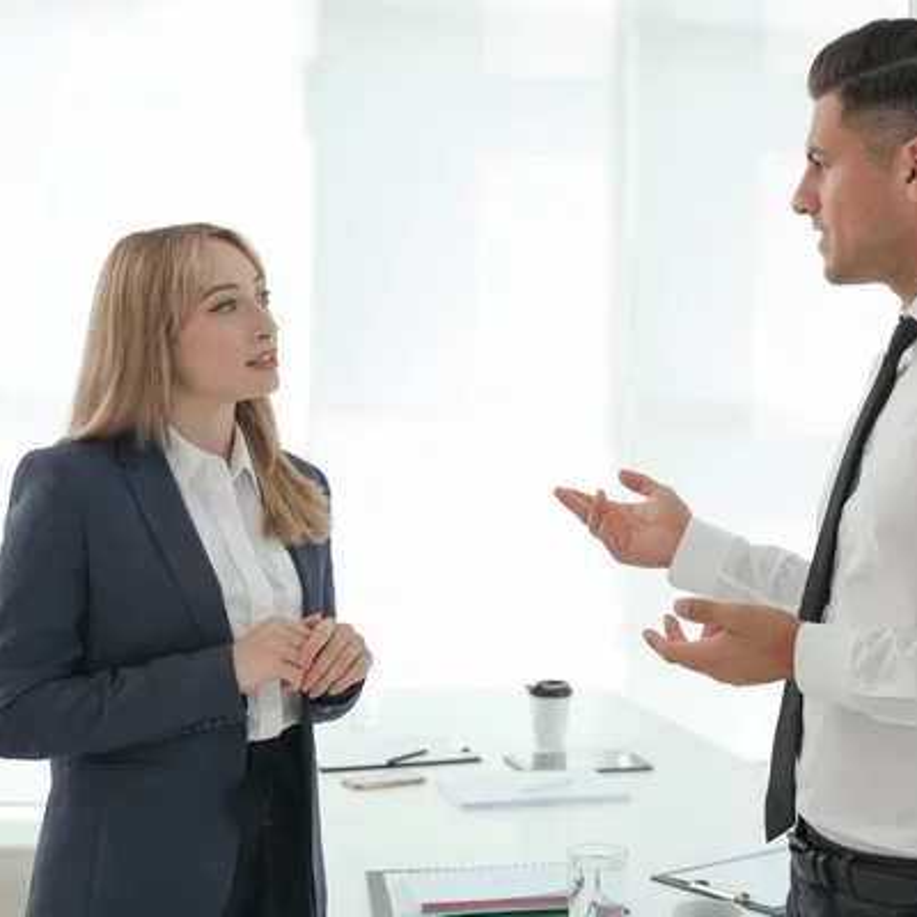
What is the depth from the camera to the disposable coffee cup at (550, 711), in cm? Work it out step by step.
Opposite edges: (550, 679), (550, 753)
Real span parallel to the image plane: about 14.3 cm
Span in pixels = 753 - 679 = 74 px
Focal length: about 1340 px
Distance from the camera = focal length * real span / span in pixels = 1340 * 14.3 / 74 = 258.9 cm
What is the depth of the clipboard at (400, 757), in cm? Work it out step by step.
Opposite edges: (318, 759), (475, 750)
Real span parallel to the image plane: about 30.9 cm
Span in pixels = sqrt((475 - 318)^2 + (759 - 750)^2) = 157 px
Distance from the camera = focal length * real span / span in pixels = 1340 * 30.9 / 157 = 263.7 cm
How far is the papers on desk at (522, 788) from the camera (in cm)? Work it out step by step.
Opposite edges: (439, 791), (621, 784)
Real span parallel to the image plane: about 31.7 cm
Span in pixels = sqrt((621 - 439)^2 + (791 - 784)^2) = 182 px
Distance from the camera = focal length * real span / span in pixels = 1340 * 31.7 / 182 = 233.4 cm
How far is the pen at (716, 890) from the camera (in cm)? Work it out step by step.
Opposite edges: (690, 881), (748, 900)
Real span parallel to the image plane: about 8.1 cm
Span in pixels = sqrt((748 - 690)^2 + (900 - 881)^2) = 61 px
Distance from the camera = focal length * real span / span in pixels = 1340 * 8.1 / 61 = 177.9 cm
